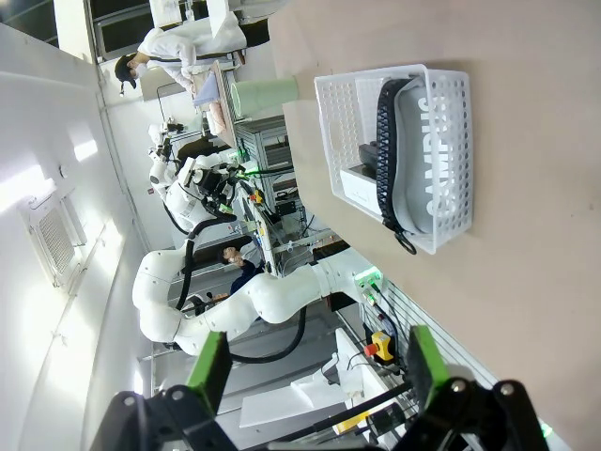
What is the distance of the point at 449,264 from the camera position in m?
0.468

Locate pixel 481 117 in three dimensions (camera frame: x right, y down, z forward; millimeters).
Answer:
(201, -128, 327)

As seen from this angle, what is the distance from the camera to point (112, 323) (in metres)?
3.249

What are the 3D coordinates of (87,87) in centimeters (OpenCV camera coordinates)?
(-311.9, -211.2, 395.0)

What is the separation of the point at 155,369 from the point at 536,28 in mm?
4377

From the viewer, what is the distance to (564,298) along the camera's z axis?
276mm

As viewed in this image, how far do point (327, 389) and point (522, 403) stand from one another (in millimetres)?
1250

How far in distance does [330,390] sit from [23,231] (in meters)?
2.358

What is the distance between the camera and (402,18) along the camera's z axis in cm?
38.0

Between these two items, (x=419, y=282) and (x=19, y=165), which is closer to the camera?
(x=419, y=282)

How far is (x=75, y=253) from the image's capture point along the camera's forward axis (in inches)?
109.99

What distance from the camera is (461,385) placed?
9.0cm

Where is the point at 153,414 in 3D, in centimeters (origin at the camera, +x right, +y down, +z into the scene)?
(-4.4, 5.5, 8.5)

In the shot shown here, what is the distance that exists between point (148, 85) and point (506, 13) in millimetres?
5804

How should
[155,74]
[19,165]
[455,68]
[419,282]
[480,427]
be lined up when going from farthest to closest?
[155,74], [19,165], [419,282], [455,68], [480,427]

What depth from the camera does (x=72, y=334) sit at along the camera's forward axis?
229.2 cm

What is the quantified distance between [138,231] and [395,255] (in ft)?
18.978

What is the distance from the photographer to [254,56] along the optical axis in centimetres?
449.6

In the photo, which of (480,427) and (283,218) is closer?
(480,427)

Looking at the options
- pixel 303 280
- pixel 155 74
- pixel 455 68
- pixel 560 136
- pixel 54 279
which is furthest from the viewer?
pixel 155 74

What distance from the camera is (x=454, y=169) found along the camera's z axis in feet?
1.180

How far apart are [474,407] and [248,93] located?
80.1cm

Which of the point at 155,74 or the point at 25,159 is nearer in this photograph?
the point at 25,159
